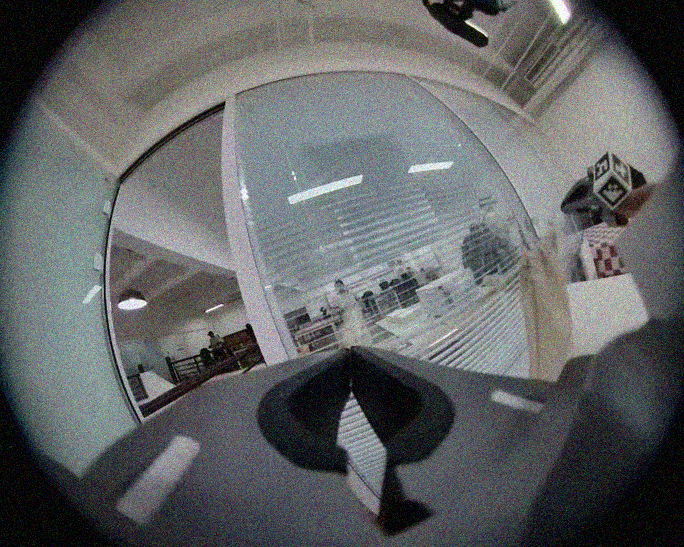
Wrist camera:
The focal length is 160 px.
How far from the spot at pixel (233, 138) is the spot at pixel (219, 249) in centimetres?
247.3 centimetres
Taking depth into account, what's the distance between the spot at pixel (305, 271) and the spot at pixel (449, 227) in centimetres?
44.0 centimetres
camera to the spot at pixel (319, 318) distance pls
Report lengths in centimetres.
36.0 centimetres
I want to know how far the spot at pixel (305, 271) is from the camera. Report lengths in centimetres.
37.6 centimetres
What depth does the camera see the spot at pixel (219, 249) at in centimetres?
224.5 centimetres
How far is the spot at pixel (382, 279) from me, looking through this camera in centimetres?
39.2 centimetres
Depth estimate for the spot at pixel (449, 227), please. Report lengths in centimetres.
43.3 centimetres
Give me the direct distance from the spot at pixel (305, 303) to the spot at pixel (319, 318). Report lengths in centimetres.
4.7 centimetres
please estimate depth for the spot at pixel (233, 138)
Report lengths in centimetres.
40.8 centimetres
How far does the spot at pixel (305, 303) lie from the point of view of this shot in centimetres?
36.3 centimetres
